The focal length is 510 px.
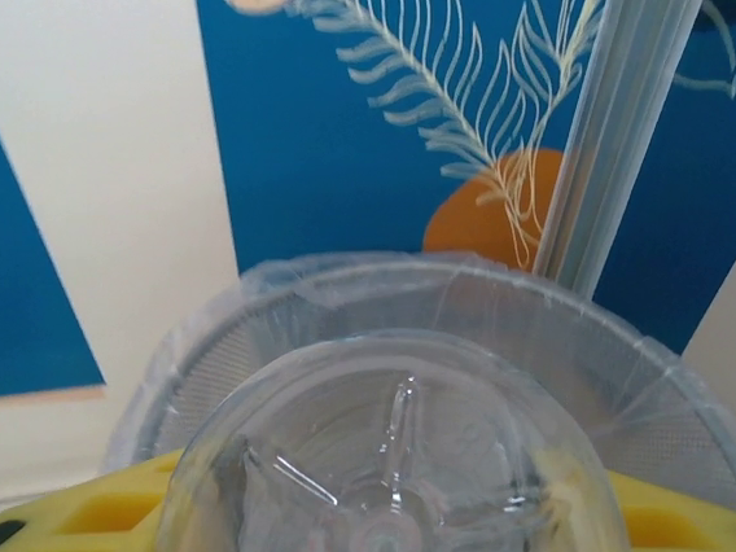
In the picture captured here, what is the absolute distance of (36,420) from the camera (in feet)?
1.44

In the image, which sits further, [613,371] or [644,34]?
[644,34]

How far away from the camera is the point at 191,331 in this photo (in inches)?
10.14

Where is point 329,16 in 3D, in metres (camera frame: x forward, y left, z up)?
(0.299, 0.022, 0.151)

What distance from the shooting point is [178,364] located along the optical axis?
244 millimetres

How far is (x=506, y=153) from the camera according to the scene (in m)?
0.38

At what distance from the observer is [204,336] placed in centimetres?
26.0

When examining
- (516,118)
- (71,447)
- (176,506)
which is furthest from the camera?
(71,447)

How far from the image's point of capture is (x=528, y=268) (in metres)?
0.45

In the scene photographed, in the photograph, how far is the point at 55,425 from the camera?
445 millimetres

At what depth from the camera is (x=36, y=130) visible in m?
0.30

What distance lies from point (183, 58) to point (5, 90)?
0.10m

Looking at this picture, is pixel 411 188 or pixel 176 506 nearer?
pixel 176 506

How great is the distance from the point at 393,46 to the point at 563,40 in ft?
0.38

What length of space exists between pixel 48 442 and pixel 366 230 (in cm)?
34.8

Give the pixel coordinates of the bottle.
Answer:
(384, 430)

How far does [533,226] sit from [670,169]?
11.4 centimetres

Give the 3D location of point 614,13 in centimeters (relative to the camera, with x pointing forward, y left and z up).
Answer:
(32.3, -15.7, 16.7)
